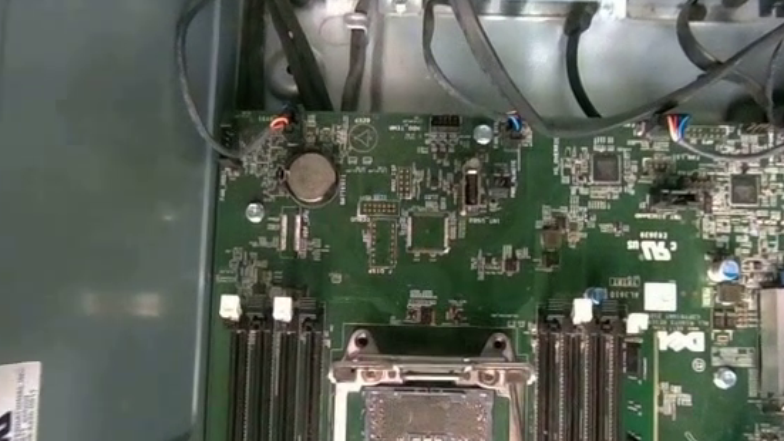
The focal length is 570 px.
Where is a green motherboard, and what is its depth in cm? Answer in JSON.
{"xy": [615, 256], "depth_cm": 23.3}
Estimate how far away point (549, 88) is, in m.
0.250
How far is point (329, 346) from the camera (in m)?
0.232
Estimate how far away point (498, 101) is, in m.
0.251
